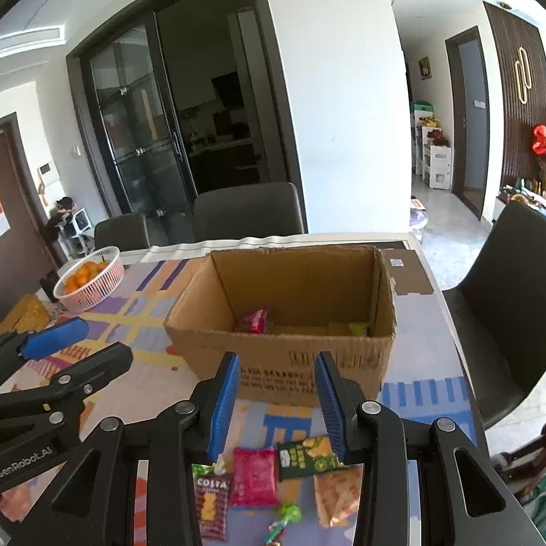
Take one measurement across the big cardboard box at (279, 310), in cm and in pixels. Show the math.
Actual size ~ 19.6 cm
Opposite edges: (277, 248), (283, 403)
Size in the image = sqrt((283 - 277)**2 + (403 - 248)**2) = 155 px
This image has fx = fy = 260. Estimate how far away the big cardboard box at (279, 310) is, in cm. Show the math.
Depth = focal length * actual size / size in the image = 260 * 19.6 / 155 = 32.9 cm
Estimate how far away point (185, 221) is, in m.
1.777
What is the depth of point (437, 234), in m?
1.918
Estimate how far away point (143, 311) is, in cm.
52.5
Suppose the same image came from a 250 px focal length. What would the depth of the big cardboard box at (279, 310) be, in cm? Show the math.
Depth = focal length * actual size / size in the image = 250 * 19.6 / 155 = 31.6 cm
